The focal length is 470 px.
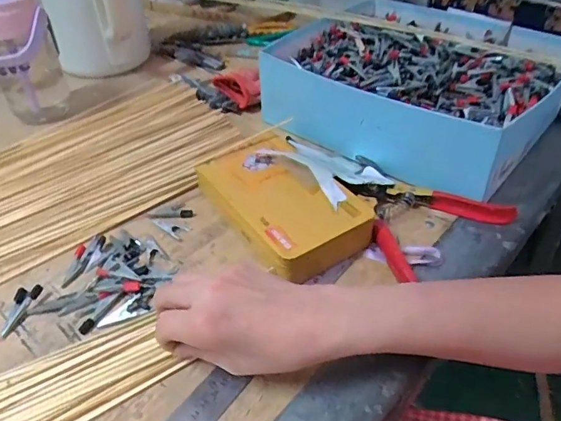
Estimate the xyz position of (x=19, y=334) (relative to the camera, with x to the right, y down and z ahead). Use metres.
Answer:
(-0.215, 0.102, 0.394)

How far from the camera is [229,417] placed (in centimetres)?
33.7

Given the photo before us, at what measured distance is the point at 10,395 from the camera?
346mm

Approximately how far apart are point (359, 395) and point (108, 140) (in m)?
0.422

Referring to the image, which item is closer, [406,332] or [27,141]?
[406,332]

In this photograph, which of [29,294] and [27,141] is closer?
[29,294]

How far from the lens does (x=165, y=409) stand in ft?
1.124

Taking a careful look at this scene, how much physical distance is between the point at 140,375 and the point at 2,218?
0.246m

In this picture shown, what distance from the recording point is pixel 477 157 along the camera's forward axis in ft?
1.516

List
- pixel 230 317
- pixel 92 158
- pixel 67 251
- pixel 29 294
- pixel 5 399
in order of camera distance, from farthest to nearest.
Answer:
pixel 92 158, pixel 67 251, pixel 29 294, pixel 5 399, pixel 230 317

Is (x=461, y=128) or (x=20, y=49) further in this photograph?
(x=20, y=49)

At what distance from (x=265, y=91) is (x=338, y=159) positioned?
13.9 cm

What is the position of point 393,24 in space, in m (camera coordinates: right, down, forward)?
(0.157, -0.258, 0.645)

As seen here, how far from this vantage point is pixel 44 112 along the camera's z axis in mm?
643

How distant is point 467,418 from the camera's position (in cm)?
45.0

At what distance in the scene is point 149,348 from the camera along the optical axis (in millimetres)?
367

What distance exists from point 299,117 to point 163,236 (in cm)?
22.0

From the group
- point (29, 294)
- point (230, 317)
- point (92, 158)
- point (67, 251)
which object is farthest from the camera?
point (92, 158)

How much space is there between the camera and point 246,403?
0.345 meters

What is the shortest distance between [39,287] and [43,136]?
0.236 meters

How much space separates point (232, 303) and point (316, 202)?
0.161 metres

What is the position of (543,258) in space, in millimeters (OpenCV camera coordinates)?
(557, 102, 992)

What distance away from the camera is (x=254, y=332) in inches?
12.05
